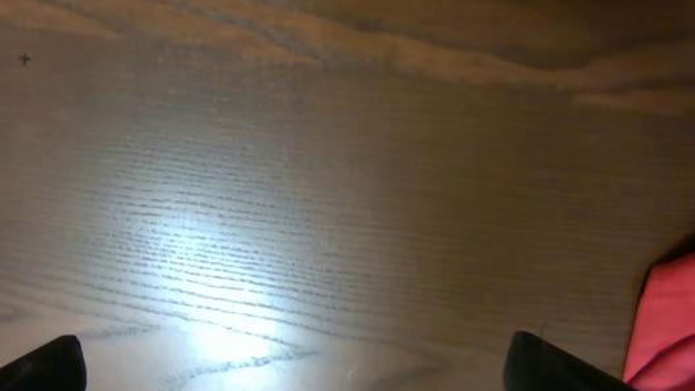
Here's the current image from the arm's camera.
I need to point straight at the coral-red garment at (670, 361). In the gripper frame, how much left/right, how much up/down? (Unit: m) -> Right 0.242 m / down 0.128 m
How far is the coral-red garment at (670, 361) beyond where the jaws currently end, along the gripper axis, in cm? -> 13.7 cm
